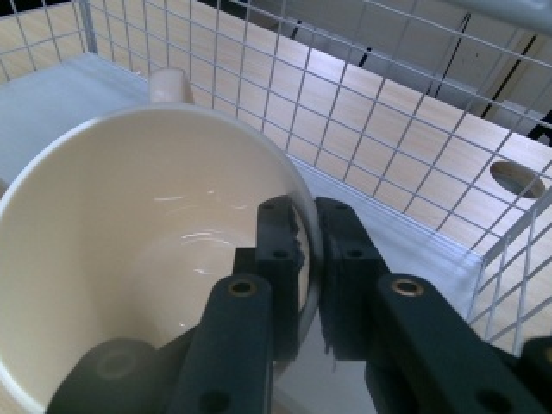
Along the camera's viewing axis, the point at <230, 50> is 437 mm out.
The estimated depth of the point at <6, 395> from the camera is 175 mm.
In the real scene, the point at <314, 166> and the point at <213, 45> are separated by 241 mm, point to point.
In camera coordinates, the point at <256, 59> has a depth of 432 mm.
From the point at <171, 31> to the point at <6, 395> it is 410 mm.
The point at <456, 147> has a depth from the camera of 369 mm.
